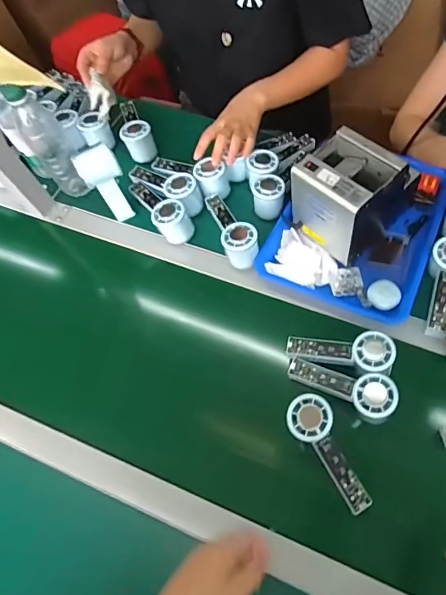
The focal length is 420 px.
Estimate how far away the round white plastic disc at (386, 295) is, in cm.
66.1
